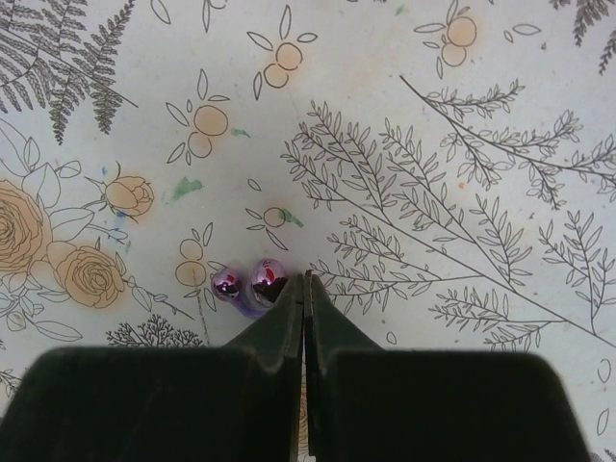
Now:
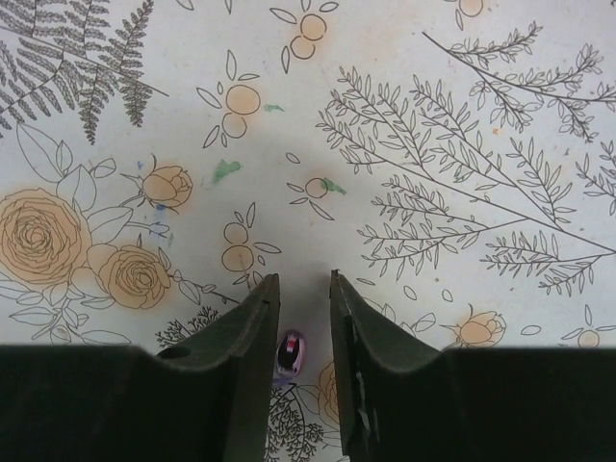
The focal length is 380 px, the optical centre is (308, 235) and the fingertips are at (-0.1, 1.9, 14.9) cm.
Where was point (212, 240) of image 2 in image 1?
[167, 253]
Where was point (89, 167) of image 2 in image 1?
[55, 167]
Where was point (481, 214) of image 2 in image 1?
[436, 265]
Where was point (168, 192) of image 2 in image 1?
[130, 201]
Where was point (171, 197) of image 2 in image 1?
[132, 206]
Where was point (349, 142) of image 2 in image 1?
[312, 177]
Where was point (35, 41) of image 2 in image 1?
[11, 35]
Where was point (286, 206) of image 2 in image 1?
[242, 230]
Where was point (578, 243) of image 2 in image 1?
[530, 306]
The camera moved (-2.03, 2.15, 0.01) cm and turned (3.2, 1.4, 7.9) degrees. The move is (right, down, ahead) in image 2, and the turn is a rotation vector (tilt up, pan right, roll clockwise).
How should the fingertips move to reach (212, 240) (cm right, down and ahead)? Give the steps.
In image 1: (167, 253)
Lens distortion: small
With the camera's turn undone = (167, 253) rotated by (-3.2, -1.4, -7.9) degrees = (161, 295)
Disparity in y = 295 - 240 = 55 px
Pixels from centre = 295 - 235 = 60 px
Depth = (focal length * move down - pixels from centre * move ahead) / disparity = (380 * 2.15 - 60 * 0.01) / 55 = (817 - 0.6) / 55 = 816.4 / 55 = 14.8 cm
Right of the camera = (x - centre x) * depth / focal length = (212 - 308) * 14.8 / 380 = -3.7 cm
Down from the camera = (y - centre y) * depth / focal length = (240 - 235) * 14.8 / 380 = 0.2 cm
Offset = (right, down, depth) - fingertips = (-3.7, 0.2, 14.8) - (-0.1, 1.9, 14.9) = (-3.6, -1.7, -0.1) cm
Would the fingertips close on that exact spot? maybe
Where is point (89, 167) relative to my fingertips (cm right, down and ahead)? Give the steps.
In image 1: (55, 167)
Lens distortion: small
With the camera's turn undone = (55, 167) rotated by (-3.2, -1.4, -7.9) degrees = (37, 224)
Disparity in y = 224 - 167 = 57 px
Pixels from centre = 224 - 235 = -11 px
Depth = (focal length * move down - pixels from centre * move ahead) / disparity = (380 * 2.15 - (-11) * 0.01) / 57 = (817 - (-0.11)) / 57 = 817.11 / 57 = 14.3 cm
Right of the camera = (x - centre x) * depth / focal length = (89 - 308) * 14.3 / 380 = -8.2 cm
Down from the camera = (y - centre y) * depth / focal length = (167 - 235) * 14.3 / 380 = -2.6 cm
Offset = (right, down, depth) - fingertips = (-8.2, -2.6, 14.3) - (-0.1, 1.9, 14.9) = (-8.1, -4.5, -0.6) cm
Would the fingertips close on that exact spot? no
